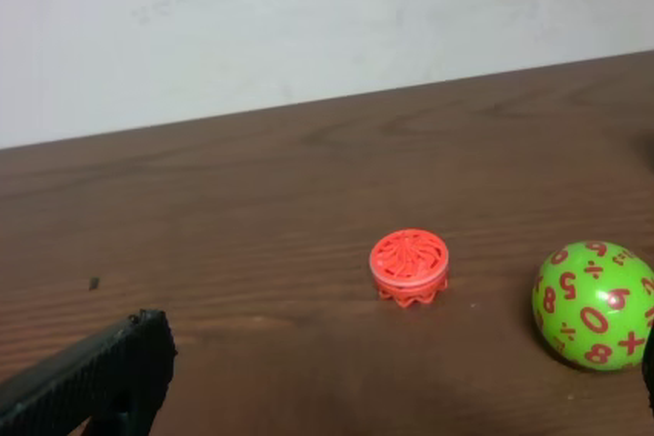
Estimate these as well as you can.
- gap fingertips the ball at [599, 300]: 17 centimetres
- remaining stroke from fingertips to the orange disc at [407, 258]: 19 centimetres
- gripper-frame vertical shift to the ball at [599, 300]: down 9 centimetres
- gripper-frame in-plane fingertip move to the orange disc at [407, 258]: right 1 centimetre, then down 13 centimetres
